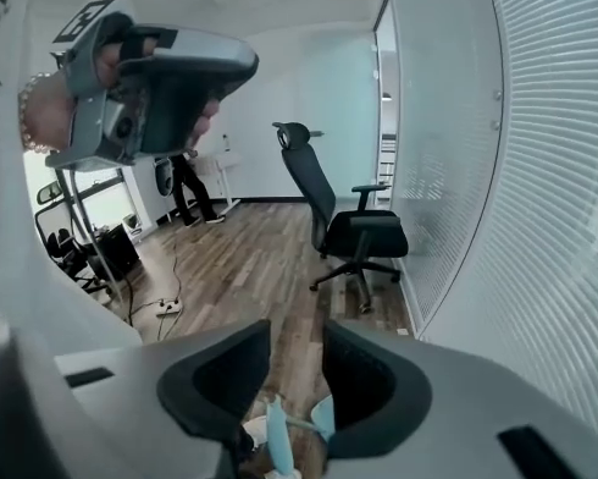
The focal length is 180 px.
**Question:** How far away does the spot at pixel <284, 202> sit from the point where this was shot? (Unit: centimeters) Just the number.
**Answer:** 302.9

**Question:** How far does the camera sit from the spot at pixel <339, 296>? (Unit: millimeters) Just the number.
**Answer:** 1297

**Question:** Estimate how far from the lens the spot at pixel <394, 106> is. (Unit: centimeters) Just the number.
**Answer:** 196.1

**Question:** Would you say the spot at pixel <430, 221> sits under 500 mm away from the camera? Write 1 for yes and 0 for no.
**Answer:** 0

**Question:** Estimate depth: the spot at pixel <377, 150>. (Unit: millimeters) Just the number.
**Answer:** 2283

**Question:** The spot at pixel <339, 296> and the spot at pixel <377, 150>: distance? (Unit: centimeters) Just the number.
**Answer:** 208.1

